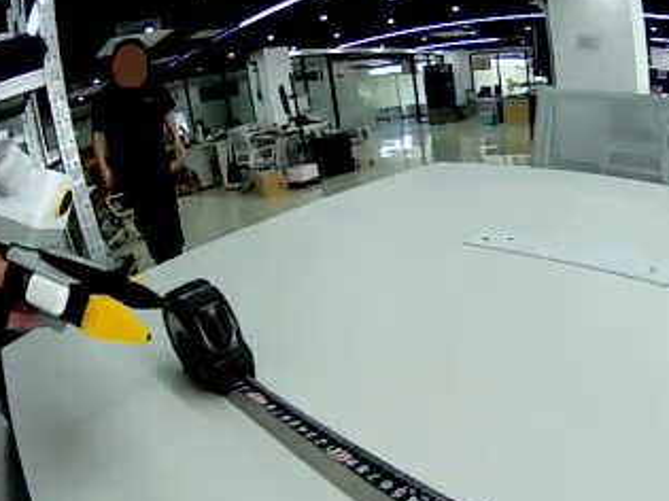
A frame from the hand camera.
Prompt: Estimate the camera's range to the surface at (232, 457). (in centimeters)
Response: 27.6 cm

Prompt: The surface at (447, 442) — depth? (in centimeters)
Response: 26.0 cm

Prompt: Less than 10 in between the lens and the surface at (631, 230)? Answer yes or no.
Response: no

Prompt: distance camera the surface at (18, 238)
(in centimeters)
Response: 28.6 cm

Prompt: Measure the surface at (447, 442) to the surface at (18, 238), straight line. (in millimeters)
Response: 344 mm

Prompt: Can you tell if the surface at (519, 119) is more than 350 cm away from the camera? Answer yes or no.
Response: yes

